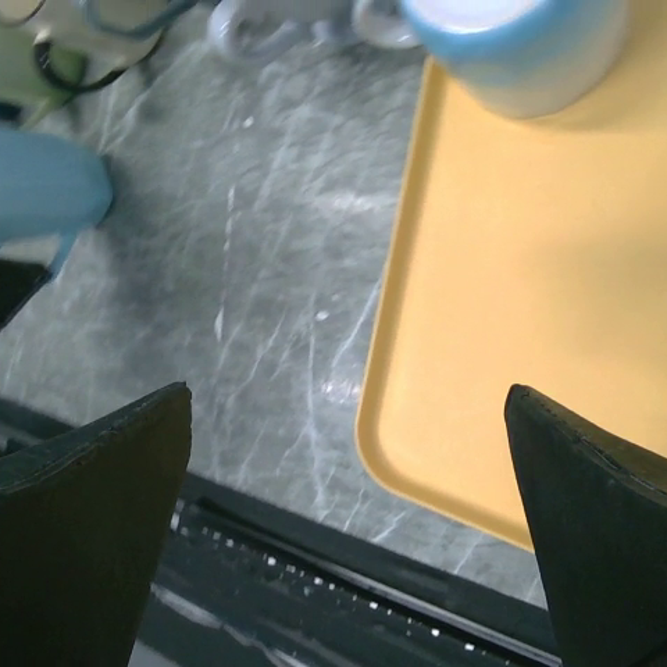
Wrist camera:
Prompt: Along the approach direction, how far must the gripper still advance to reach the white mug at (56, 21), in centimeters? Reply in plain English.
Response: Moving straight along its axis, the tool tip reaches the level of the white mug at (56, 21) after 29.0 centimeters.

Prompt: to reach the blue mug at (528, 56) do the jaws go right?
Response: Yes.

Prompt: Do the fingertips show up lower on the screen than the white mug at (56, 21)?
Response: Yes.

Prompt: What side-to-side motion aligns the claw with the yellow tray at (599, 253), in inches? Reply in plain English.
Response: The arm's lateral step to align the jaws with the yellow tray at (599, 253) is 4.6 inches right.

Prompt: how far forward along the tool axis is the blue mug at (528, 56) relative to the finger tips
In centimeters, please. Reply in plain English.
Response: Looking down the gripper's axis, the fingertips are behind the blue mug at (528, 56) by 13.4 centimeters.

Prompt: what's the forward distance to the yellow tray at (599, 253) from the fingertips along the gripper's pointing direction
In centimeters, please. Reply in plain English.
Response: Along where the gripper points, the separation between its tips and the yellow tray at (599, 253) is 11.8 centimeters.

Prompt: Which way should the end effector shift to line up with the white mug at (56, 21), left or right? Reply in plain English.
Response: The side of the gripper that the white mug at (56, 21) is on is the left.

